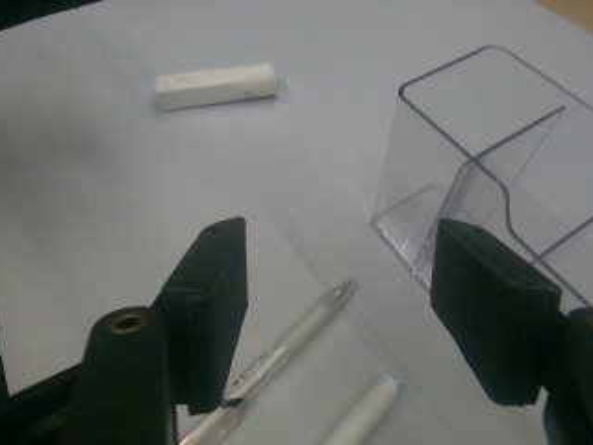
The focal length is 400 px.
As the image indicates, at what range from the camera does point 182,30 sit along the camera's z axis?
36.4cm

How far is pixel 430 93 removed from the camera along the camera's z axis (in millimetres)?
179

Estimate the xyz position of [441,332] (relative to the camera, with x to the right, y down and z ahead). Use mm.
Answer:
(78, 59, 216)

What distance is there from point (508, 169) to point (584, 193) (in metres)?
0.033

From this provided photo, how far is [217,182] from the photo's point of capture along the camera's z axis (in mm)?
272

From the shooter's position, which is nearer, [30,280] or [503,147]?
[503,147]

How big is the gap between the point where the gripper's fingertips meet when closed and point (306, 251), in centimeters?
13.1

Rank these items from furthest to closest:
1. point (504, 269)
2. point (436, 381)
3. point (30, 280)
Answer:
point (30, 280)
point (436, 381)
point (504, 269)

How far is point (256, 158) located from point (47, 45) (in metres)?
0.232

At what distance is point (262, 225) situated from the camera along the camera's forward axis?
25.3cm

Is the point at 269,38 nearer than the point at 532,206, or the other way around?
the point at 532,206

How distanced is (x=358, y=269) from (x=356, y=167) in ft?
0.254

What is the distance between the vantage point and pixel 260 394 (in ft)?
0.656

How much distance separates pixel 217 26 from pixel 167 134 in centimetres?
13.7

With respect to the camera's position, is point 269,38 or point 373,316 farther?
point 269,38

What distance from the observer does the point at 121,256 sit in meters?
0.243

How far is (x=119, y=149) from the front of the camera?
0.288 metres

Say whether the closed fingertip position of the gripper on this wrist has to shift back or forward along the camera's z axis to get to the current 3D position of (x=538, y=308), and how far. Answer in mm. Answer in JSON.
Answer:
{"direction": "back", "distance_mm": 49}

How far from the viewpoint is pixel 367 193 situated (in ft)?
0.872

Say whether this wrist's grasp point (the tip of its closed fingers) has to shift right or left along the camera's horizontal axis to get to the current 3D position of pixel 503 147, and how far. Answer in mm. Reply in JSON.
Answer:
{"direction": "right", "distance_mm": 75}

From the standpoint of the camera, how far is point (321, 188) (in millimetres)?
269

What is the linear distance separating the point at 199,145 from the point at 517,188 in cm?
20.6

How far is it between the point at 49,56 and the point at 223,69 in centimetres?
16.6

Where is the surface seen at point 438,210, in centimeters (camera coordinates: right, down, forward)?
(6.4, -0.5, 18.1)

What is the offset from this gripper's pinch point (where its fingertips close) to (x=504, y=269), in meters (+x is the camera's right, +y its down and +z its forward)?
(0.027, 0.002, -0.043)

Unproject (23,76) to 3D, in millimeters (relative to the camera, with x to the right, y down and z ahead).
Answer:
(-226, -120, 330)

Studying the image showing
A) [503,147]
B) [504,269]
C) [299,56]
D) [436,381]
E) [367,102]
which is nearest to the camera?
[504,269]
